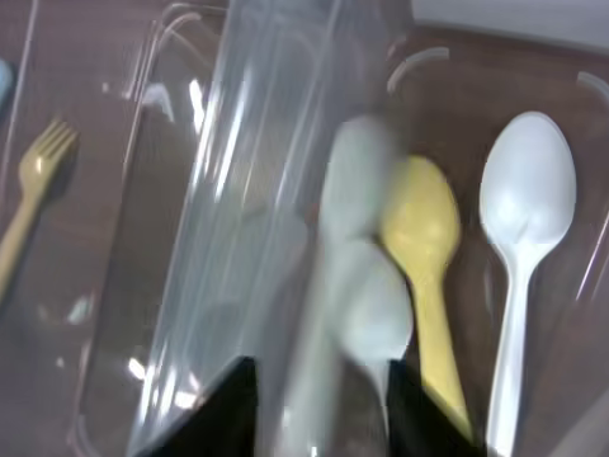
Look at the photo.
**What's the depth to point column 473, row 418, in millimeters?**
189 mm.

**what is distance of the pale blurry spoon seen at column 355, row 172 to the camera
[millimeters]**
194 mm.

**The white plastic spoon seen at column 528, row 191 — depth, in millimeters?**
174 mm.

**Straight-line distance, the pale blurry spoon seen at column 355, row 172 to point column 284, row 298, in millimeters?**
77 mm.

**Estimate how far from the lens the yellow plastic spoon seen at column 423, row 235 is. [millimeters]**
184 mm.

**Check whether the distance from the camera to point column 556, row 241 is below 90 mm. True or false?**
False.

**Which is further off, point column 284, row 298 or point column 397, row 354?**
Point column 284, row 298.

